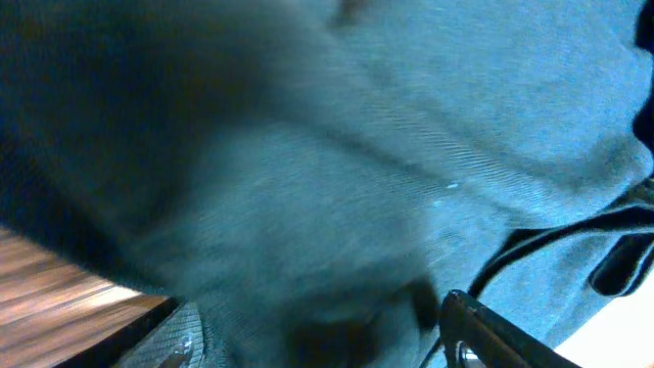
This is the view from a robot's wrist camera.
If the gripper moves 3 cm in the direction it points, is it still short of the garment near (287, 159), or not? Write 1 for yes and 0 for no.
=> 0
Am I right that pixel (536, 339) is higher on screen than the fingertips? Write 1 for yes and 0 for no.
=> 0
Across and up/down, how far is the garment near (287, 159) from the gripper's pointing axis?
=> 1.0 cm to the left, then 3.9 cm up
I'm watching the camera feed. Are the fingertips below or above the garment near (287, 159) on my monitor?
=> below
